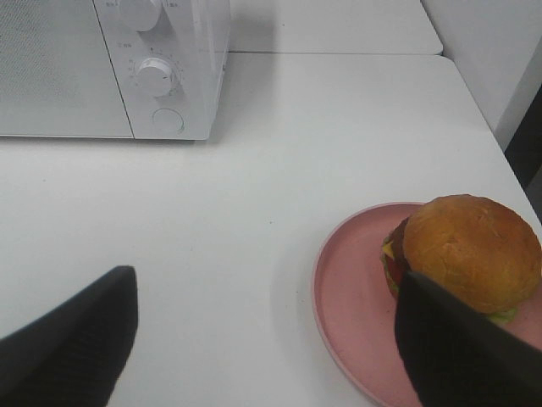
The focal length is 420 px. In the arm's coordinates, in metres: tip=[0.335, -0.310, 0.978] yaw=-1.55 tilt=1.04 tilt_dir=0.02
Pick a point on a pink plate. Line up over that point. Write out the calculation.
Pink plate: pixel (356, 300)
Spot straight below the gripper: below the picture
Gap right in the picture ≈ 0.080 m
Gap up in the picture ≈ 0.101 m
Picture right, in the arm's axes = (cos(yaw), sin(yaw)) = (cos(-1.55), sin(-1.55)) = (0.021, -1.000)
Picture up, in the arm's axes = (-sin(yaw), cos(yaw)) = (1.000, 0.021)
Move = gap right × picture right + gap up × picture up = 0.080 × (0.021, -1.000) + 0.101 × (1.000, 0.021) = (0.103, -0.078) m
Target = tip + move = (0.335, -0.310) + (0.103, -0.078) = (0.438, -0.388) m
Length of the move = √(0.103² + (-0.078)²) = 0.129 m
Lined up before the move (within 0.02 m)? 0.129 ≥ 0.02, so no
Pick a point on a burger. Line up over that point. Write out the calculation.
Burger: pixel (470, 255)
Spot straight below the gripper: below the picture
Gap right in the picture ≈ 0.146 m
Gap up in the picture ≈ 0.099 m
Picture right, in the arm's axes = (cos(yaw), sin(yaw)) = (cos(-1.55), sin(-1.55)) = (0.021, -1.000)
Picture up, in the arm's axes = (-sin(yaw), cos(yaw)) = (1.000, 0.021)
Move = gap right × picture right + gap up × picture up = 0.146 × (0.021, -1.000) + 0.099 × (1.000, 0.021) = (0.102, -0.144) m
Target = tip + move = (0.335, -0.310) + (0.102, -0.144) = (0.437, -0.454) m
Length of the move = √(0.102² + (-0.144)²) = 0.176 m
Lined up before the move (within 0.02 m)? 0.176 ≥ 0.02, so no
